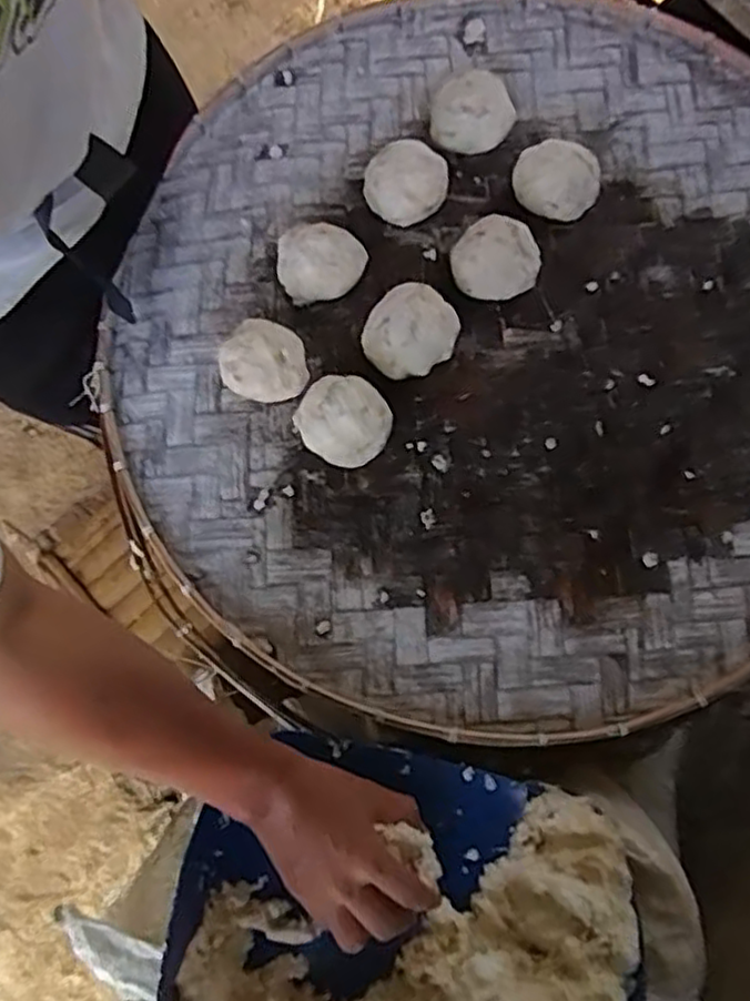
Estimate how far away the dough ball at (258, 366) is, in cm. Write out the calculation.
Endpoints: (217, 361), (306, 361)
Actual span ≈ 7.8 cm
Span in pixels = 306 - 217 = 89 px
Focal length ≈ 750 px
Distance = focal length · actual span / span in pixels = 750 · 7.8 / 89 = 65.7 cm
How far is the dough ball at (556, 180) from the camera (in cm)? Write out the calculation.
Endpoints: (511, 180), (600, 180)
Actual span ≈ 8.4 cm
Span in pixels = 600 - 511 = 89 px
Distance = focal length · actual span / span in pixels = 750 · 8.4 / 89 = 70.8 cm
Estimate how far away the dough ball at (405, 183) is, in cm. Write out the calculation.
Endpoints: (405, 138), (405, 228)
Actual span ≈ 8.4 cm
Span in pixels = 228 - 138 = 90 px
Distance = focal length · actual span / span in pixels = 750 · 8.4 / 90 = 70.0 cm
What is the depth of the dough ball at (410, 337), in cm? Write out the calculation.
Endpoints: (376, 368), (445, 299)
Actual span ≈ 8.6 cm
Span in pixels = √((445 - 376)² + (368 - 299)²) = 98 px
Distance = focal length · actual span / span in pixels = 750 · 8.6 / 98 = 65.8 cm
